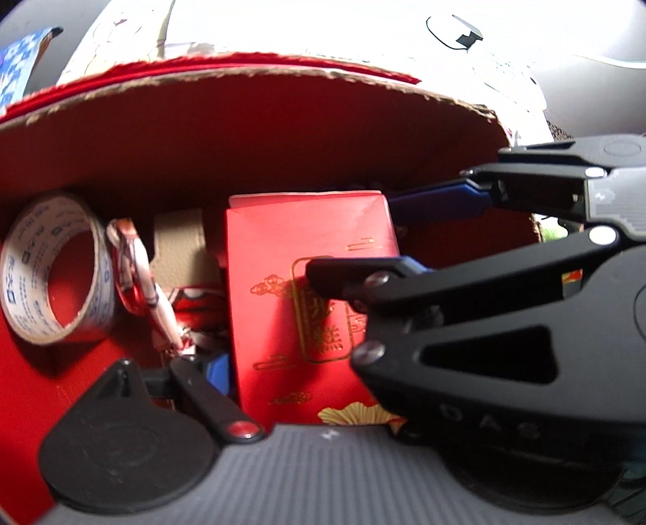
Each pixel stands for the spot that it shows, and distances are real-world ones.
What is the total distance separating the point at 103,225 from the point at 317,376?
0.134 metres

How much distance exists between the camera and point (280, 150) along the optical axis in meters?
0.146

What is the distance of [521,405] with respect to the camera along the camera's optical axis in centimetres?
3.7

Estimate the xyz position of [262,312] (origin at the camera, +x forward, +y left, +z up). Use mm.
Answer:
(128, 29, -19)

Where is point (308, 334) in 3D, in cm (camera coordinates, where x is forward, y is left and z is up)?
(13.1, 0.9, -2.8)

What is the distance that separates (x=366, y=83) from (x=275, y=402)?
0.142m

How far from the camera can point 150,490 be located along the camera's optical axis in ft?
0.115

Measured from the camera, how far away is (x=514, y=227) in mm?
142

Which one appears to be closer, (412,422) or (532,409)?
(532,409)

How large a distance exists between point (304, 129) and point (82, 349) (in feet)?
0.596

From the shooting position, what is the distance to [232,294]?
127 mm

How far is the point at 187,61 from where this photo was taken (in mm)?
87

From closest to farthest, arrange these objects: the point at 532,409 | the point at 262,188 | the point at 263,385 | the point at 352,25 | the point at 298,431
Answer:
the point at 532,409
the point at 298,431
the point at 263,385
the point at 262,188
the point at 352,25

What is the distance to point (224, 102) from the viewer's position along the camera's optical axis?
10.1 cm

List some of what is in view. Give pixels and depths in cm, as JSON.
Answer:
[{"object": "red cardboard box", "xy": [242, 133], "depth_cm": 12.5}, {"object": "red-and-white keychain strap", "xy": [137, 275], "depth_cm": 12.0}]

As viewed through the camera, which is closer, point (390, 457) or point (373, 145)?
point (390, 457)

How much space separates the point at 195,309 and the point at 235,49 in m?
0.236

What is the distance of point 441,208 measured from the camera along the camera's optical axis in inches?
5.40
